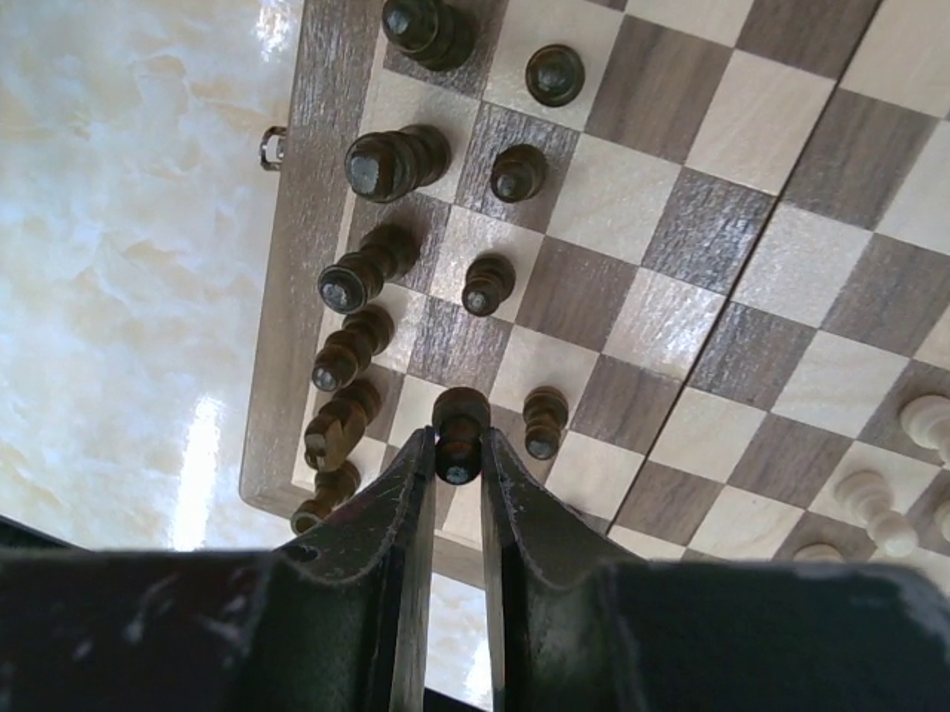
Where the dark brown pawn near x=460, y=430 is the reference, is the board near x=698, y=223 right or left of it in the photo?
right
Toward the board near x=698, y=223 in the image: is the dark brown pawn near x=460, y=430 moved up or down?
up
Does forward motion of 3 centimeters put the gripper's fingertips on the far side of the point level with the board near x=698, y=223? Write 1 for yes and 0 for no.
0
